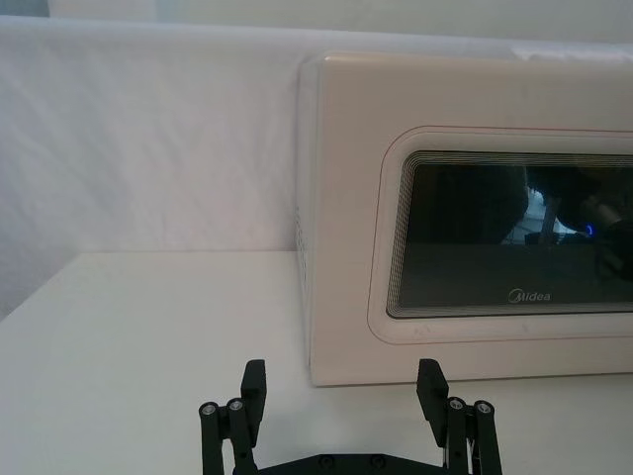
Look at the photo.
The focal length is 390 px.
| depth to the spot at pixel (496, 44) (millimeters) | 507 |
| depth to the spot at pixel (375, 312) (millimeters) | 282 |
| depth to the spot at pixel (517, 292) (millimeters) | 297 |
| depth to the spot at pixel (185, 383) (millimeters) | 326 |
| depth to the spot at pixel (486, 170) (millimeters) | 253 |
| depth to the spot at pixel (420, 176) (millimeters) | 249 |
